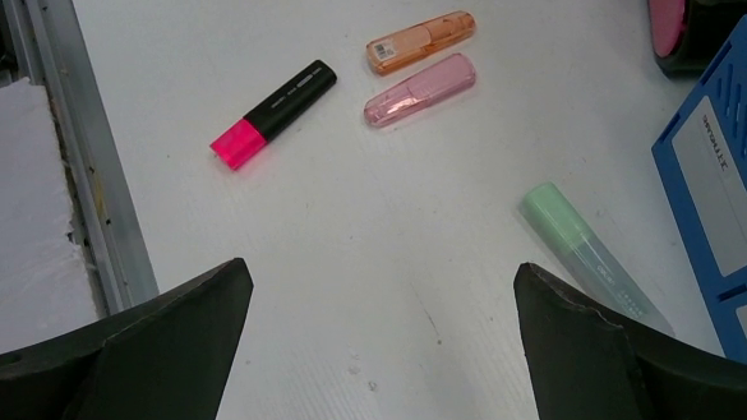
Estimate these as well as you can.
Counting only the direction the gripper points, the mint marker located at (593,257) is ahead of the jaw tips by 9.0 centimetres.
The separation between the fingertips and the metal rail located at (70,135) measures 38.1 centimetres.
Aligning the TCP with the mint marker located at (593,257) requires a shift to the right.
